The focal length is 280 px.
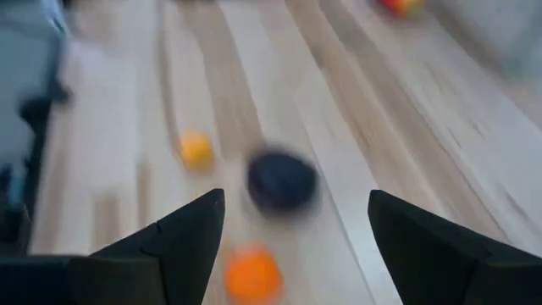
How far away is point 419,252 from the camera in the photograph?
0.246 ft

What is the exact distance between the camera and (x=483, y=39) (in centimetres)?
34.0

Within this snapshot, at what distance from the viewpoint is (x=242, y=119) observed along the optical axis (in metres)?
0.301

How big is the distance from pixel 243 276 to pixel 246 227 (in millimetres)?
52

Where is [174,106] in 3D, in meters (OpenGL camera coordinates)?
(-0.112, 0.056, -0.317)

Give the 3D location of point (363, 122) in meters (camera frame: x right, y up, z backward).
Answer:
(0.096, 0.034, -0.289)

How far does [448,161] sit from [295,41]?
0.230m

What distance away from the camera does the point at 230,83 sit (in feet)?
1.083

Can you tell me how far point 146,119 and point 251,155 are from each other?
0.434 ft

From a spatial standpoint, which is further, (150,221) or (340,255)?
(150,221)

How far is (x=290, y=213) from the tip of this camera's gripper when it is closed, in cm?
10.7

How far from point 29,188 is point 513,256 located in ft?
1.194

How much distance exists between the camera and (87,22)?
418 mm

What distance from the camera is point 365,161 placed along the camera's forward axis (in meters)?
0.265

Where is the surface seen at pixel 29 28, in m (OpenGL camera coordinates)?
(-0.370, 0.193, -0.418)

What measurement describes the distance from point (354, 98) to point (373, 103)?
22 mm

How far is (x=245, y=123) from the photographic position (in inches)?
11.75

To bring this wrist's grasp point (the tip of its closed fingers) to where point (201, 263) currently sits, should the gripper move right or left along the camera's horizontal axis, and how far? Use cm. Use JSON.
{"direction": "left", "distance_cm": 3.2}

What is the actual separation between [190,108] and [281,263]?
0.195 meters

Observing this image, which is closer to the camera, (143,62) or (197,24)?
(143,62)

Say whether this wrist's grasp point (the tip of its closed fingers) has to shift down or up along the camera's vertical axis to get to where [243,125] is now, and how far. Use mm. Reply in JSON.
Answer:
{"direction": "up", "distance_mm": 50}

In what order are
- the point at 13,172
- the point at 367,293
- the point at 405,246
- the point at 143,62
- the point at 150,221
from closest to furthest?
the point at 405,246, the point at 367,293, the point at 150,221, the point at 13,172, the point at 143,62

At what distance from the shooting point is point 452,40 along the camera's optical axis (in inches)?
13.51

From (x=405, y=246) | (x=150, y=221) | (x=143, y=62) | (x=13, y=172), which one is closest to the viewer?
(x=405, y=246)

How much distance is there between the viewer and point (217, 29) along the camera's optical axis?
387mm

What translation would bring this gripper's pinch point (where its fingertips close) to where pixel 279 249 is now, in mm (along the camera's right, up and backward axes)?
(-4, -60, -119)

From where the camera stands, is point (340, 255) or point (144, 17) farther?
point (144, 17)
